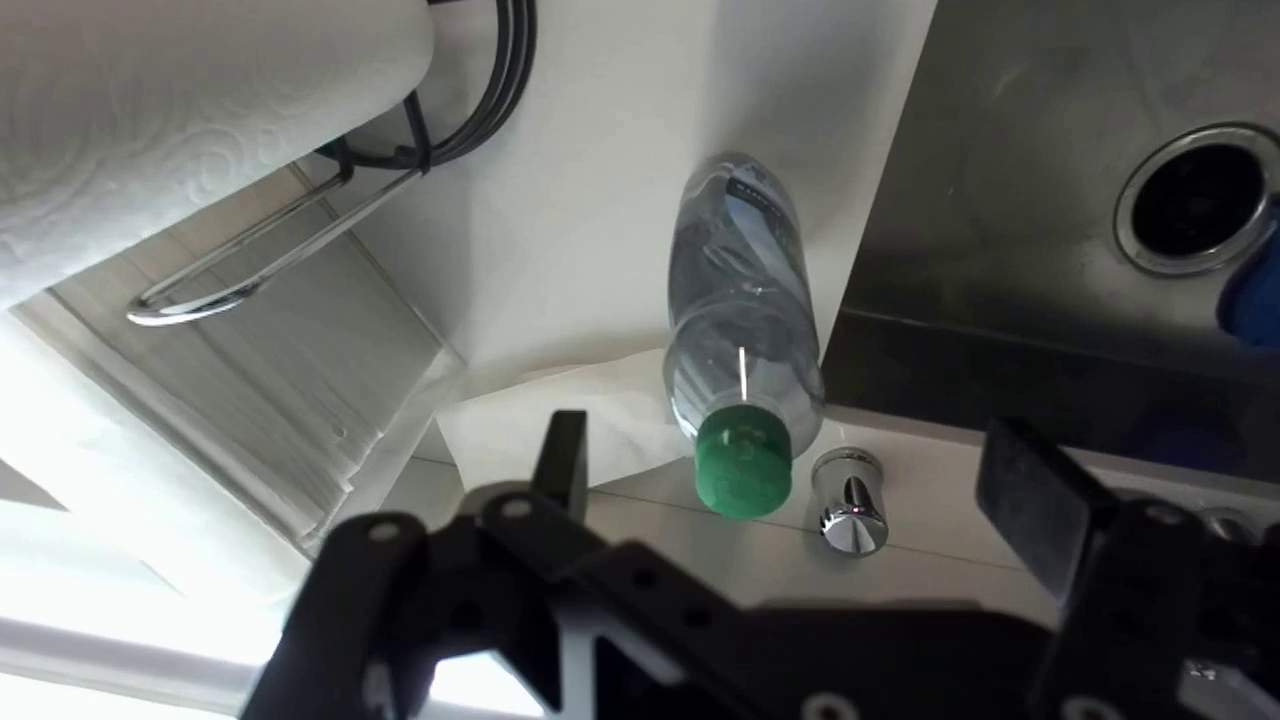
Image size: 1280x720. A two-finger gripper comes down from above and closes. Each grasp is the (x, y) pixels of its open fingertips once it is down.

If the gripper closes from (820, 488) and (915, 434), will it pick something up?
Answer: No

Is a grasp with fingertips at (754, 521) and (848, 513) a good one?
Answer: No

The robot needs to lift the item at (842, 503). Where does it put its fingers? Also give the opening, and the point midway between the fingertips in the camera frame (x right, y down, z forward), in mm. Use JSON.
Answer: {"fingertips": [[800, 504], [898, 492]], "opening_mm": 61, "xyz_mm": [131, 88, 472]}

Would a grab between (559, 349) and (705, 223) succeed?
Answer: No

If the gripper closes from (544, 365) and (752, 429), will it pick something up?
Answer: No

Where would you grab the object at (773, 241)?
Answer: [[646, 430], [829, 387]]

